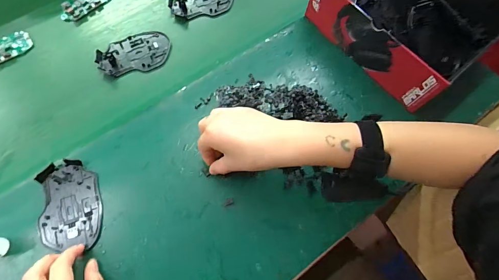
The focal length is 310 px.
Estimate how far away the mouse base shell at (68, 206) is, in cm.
39.4
